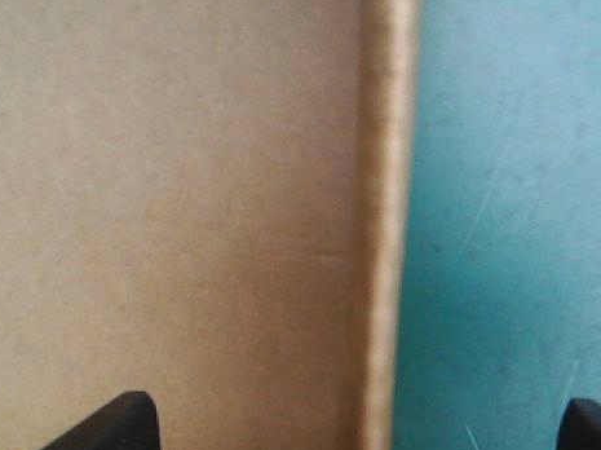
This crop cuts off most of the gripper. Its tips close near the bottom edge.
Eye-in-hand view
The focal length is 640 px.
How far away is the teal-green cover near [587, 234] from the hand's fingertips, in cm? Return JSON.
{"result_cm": 8.3}
